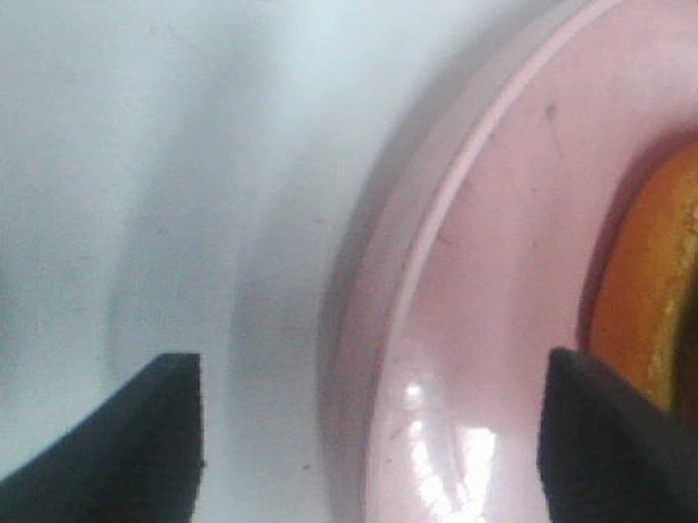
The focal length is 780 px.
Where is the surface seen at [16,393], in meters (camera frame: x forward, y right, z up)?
(0.133, -0.054, -0.021)

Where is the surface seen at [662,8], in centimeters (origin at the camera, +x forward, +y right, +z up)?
(19.1, 7.8, 6.3)

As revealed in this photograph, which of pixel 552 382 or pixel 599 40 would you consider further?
pixel 599 40

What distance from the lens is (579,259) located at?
7.88 inches

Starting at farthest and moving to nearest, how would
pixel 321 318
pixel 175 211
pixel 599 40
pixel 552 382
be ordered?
pixel 599 40 > pixel 321 318 > pixel 175 211 > pixel 552 382

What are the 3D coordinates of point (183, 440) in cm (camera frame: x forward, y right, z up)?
(11.0, -2.2, -2.4)

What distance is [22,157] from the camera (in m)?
0.125

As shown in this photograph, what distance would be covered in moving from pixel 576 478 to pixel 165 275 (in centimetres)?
7.7

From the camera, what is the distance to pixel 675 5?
0.192 metres

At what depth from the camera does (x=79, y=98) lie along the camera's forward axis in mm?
127

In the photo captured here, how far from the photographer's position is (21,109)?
12.3cm

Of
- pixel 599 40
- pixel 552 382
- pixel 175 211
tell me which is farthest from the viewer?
pixel 599 40

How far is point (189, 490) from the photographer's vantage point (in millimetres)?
114

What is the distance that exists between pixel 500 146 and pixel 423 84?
2.8 centimetres

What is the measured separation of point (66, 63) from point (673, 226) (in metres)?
0.136

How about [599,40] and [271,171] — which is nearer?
[271,171]

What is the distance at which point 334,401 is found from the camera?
0.540 feet

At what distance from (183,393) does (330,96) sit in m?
0.071

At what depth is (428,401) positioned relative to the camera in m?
0.185

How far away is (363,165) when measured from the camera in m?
0.162

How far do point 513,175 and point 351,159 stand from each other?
48mm

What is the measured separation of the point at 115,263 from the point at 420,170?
0.206ft
